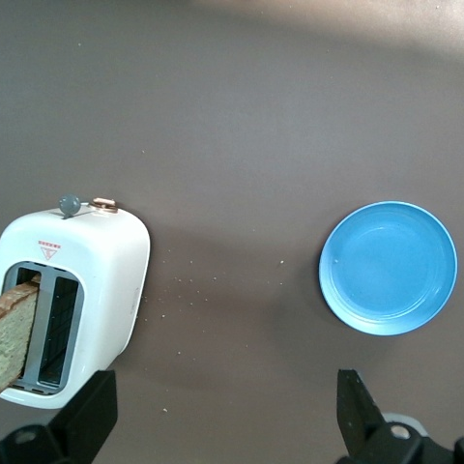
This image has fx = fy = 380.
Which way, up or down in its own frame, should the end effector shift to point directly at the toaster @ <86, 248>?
up

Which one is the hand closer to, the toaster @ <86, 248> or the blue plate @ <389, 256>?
toaster

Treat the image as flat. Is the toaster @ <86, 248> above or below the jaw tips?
above

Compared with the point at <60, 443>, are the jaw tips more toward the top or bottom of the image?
top

